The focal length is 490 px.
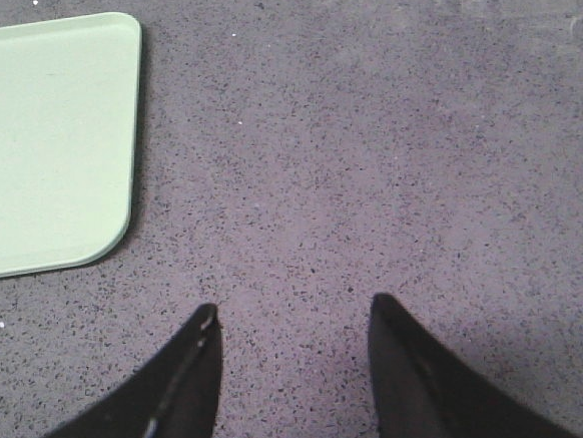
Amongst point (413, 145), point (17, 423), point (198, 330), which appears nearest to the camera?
point (198, 330)

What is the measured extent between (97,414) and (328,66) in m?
0.387

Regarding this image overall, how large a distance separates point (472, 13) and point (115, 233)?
1.174 feet

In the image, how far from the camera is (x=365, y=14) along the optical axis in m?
0.452

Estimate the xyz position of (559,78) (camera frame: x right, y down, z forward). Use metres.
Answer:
(0.212, -0.111, 0.391)

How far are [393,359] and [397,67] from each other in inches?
14.26

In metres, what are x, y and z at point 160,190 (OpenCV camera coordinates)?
(-0.097, -0.021, 0.364)

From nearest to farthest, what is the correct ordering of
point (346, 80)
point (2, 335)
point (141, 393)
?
point (141, 393), point (2, 335), point (346, 80)

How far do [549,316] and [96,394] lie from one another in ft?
0.878

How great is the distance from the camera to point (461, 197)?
1.118ft

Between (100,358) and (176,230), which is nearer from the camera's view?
(100,358)

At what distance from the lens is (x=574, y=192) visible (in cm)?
33.6

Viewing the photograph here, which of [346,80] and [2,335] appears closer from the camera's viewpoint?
[2,335]

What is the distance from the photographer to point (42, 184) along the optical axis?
37.2 cm

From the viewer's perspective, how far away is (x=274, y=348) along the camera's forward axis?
29.7 centimetres

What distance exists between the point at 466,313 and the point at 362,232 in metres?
0.082

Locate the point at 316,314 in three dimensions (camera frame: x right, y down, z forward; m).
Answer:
(0.015, 0.059, 0.306)

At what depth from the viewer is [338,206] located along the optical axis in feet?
1.132

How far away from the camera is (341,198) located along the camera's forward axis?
0.348 metres

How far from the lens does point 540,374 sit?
0.911ft

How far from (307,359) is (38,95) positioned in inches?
12.70

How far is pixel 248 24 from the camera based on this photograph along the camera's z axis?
458 millimetres

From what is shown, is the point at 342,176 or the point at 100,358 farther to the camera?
the point at 342,176
